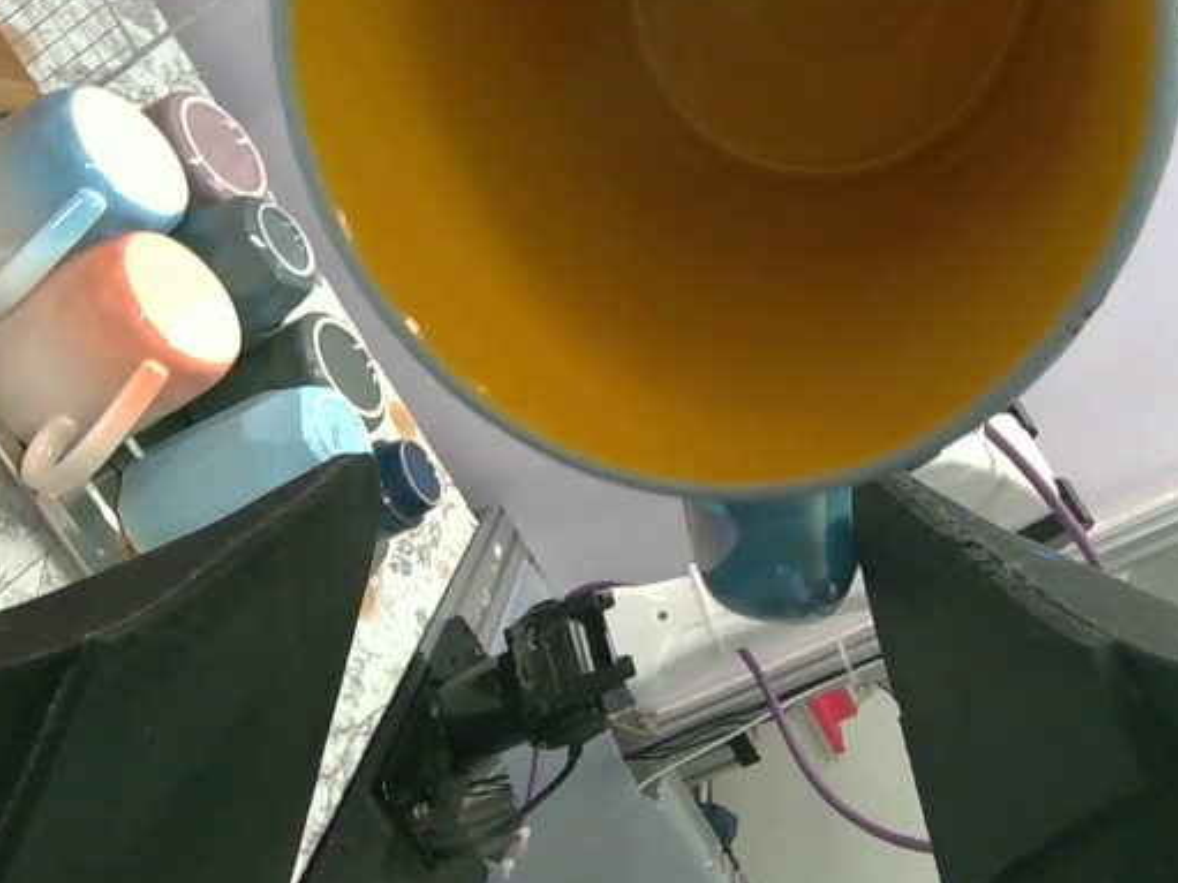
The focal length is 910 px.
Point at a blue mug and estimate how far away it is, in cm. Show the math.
Position in the image: (231, 459)
Opposite edges: (119, 511), (350, 407)
Apparent span = √((350 - 119)² + (511 - 407)²) = 253 px
Real span ≈ 12.5 cm
Depth = focal length × real span / apparent span = 910 × 12.5 / 253 = 45.0 cm
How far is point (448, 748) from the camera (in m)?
0.608
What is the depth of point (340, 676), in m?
0.133
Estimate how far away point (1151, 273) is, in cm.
79.8
